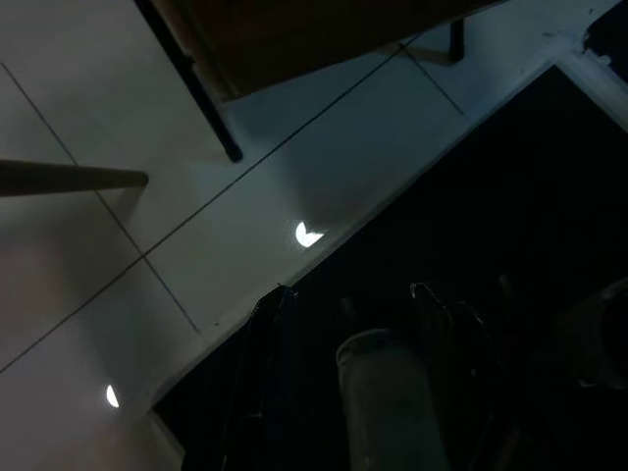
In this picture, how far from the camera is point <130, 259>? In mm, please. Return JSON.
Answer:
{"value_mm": 733}
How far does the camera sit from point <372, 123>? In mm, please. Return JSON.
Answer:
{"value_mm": 704}
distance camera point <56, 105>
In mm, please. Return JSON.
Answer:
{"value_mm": 757}
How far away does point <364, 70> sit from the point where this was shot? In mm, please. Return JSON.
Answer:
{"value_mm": 709}
